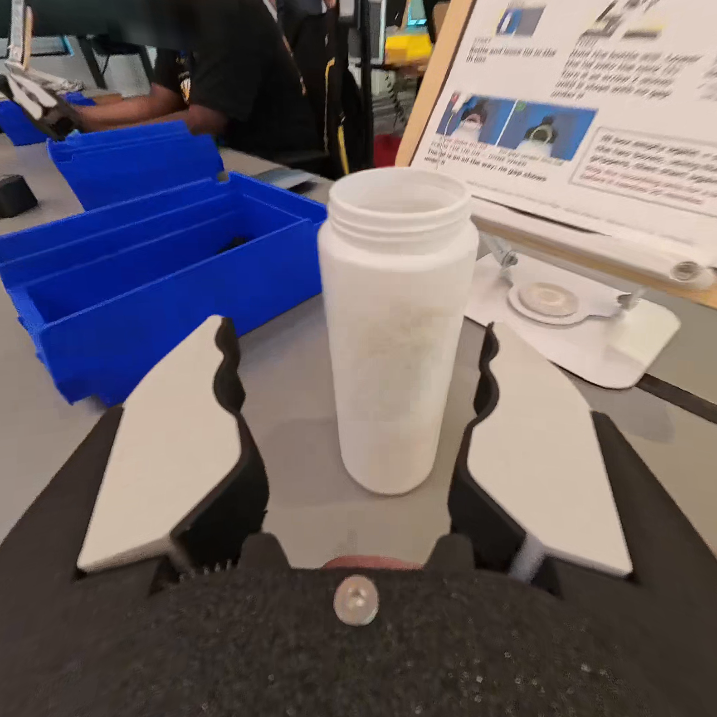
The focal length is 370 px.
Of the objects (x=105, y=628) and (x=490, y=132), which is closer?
(x=105, y=628)

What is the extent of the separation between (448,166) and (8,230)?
31.62 inches

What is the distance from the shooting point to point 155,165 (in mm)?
720

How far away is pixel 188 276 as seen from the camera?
12.27 inches

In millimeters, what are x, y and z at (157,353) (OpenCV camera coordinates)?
(-183, -5, 334)

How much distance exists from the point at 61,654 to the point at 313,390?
29.2 cm

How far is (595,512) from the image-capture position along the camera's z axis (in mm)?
65

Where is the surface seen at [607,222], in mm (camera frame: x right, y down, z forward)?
(177, -97, 256)

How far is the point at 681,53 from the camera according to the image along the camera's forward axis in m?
0.228

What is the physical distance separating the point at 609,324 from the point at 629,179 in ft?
0.588

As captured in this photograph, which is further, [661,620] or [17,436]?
[17,436]

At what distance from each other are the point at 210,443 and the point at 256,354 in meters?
0.312

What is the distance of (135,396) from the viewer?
88 mm

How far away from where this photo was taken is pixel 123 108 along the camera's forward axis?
1096 millimetres

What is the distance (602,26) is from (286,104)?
1.096 metres

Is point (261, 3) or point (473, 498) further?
point (261, 3)

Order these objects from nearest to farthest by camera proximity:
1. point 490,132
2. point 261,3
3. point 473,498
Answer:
point 473,498, point 490,132, point 261,3

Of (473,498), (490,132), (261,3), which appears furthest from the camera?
(261,3)

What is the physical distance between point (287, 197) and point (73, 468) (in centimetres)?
42.4

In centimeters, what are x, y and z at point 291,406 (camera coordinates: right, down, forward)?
(-5.9, 4.2, 32.6)

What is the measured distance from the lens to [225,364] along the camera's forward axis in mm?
98

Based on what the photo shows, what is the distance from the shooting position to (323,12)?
115.1 cm

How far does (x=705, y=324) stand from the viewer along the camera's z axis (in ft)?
1.262
